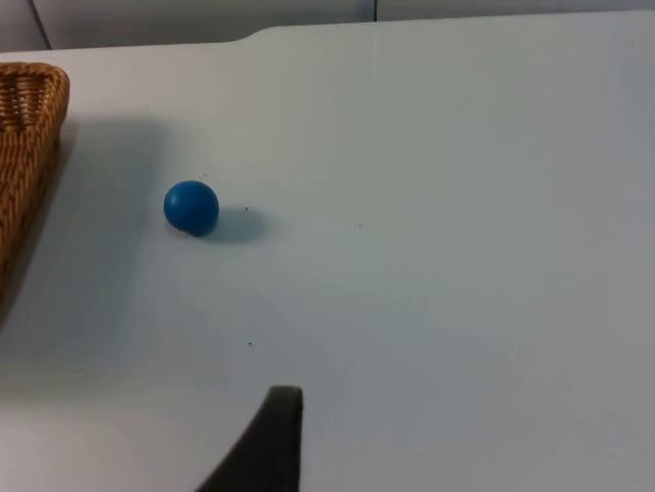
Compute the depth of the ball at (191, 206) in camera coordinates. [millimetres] About 489 mm from the camera.
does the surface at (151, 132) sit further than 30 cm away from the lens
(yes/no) yes
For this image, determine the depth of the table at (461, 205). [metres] Roughly 0.534 m.
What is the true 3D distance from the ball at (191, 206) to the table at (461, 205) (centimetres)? That's roughly 22.5 cm.
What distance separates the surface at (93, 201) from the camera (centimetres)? 55.0 cm.
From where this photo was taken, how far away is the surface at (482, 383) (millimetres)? Close to 419 mm.
